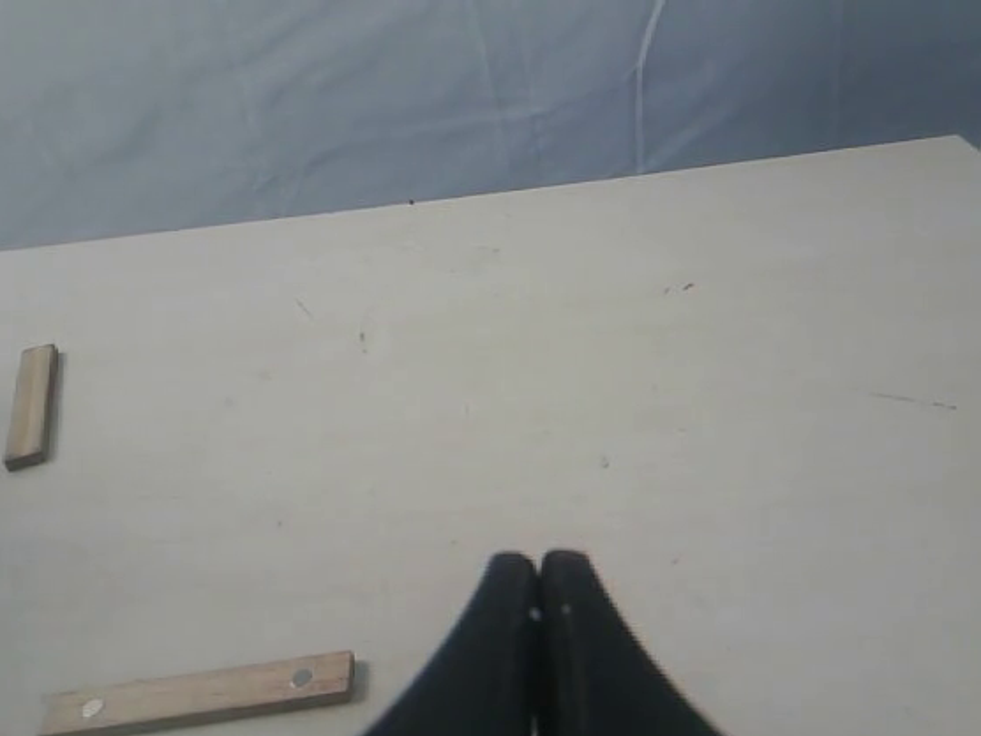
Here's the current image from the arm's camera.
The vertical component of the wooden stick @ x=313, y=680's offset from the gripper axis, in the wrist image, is 14.2 cm down.
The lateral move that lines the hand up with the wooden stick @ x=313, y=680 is 8.3 cm left.
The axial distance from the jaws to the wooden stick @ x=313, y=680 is 16.5 cm.
